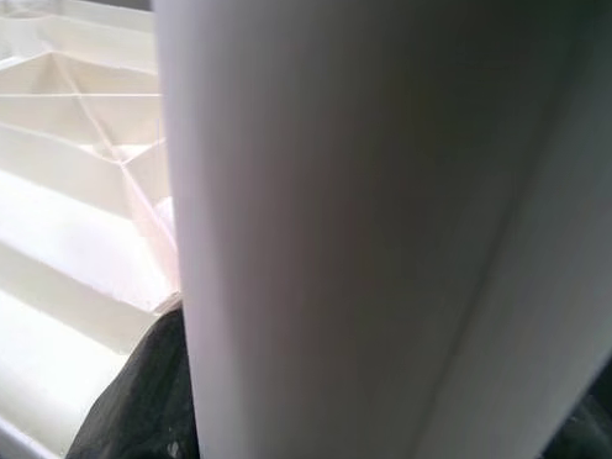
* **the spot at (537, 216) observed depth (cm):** 4.9
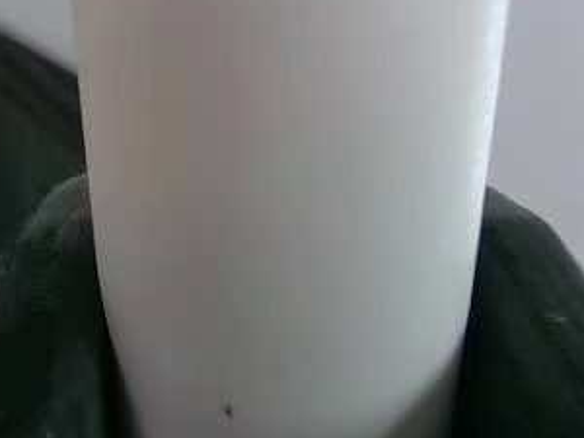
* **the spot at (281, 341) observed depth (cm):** 6.2
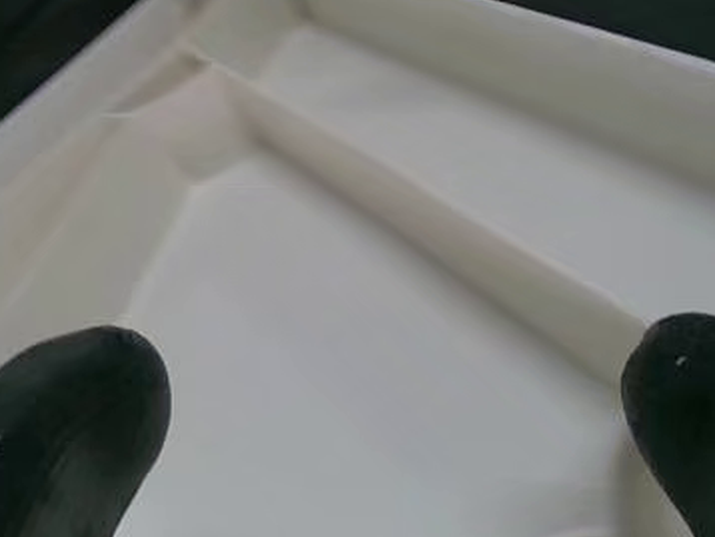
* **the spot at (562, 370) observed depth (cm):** 15.6
